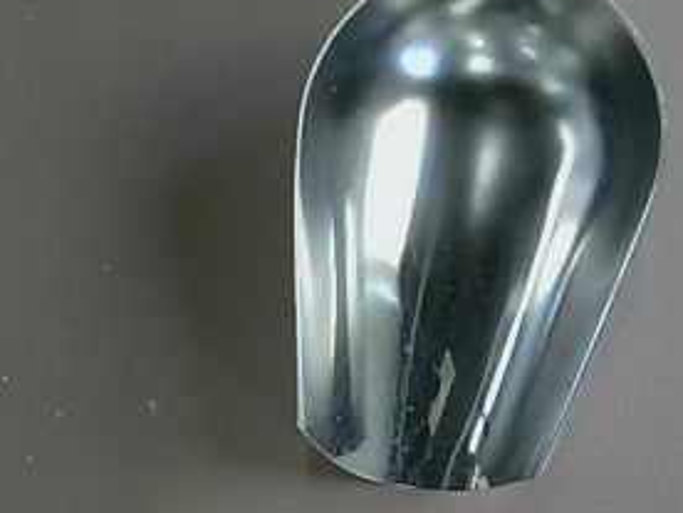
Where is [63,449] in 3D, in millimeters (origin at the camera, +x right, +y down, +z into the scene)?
(-80, 56, 331)

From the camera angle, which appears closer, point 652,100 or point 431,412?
point 652,100

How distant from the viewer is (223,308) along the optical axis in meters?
0.335

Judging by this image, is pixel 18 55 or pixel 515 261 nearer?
pixel 515 261

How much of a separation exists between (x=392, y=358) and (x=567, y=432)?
5.8 centimetres

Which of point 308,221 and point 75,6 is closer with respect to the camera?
point 308,221

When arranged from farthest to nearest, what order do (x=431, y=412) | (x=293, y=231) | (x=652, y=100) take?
(x=293, y=231) > (x=431, y=412) > (x=652, y=100)

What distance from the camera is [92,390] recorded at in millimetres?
333

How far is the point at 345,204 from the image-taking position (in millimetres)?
312

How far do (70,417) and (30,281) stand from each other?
0.041 m

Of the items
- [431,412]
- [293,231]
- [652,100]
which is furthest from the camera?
[293,231]

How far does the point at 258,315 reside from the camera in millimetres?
335

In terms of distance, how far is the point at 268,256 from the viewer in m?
0.337

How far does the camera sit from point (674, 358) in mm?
333

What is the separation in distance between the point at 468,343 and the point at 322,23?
0.106 meters

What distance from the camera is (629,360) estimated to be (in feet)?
1.094

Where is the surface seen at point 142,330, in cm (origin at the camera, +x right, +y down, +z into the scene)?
(-5.8, 2.2, 33.4)

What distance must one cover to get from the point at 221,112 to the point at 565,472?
0.146 m

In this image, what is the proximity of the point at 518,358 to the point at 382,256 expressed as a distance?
0.154ft

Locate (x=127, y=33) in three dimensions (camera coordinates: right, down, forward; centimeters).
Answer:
(-6.3, -6.5, 34.3)

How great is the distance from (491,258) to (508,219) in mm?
12

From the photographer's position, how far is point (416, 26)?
30.6 cm

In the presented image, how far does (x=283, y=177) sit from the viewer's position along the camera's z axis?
33.9 cm
